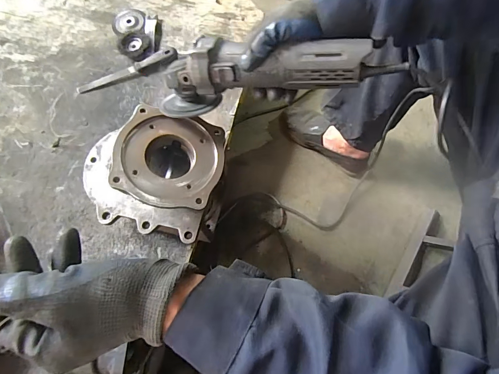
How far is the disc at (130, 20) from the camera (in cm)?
89.5
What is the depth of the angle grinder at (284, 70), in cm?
43.5
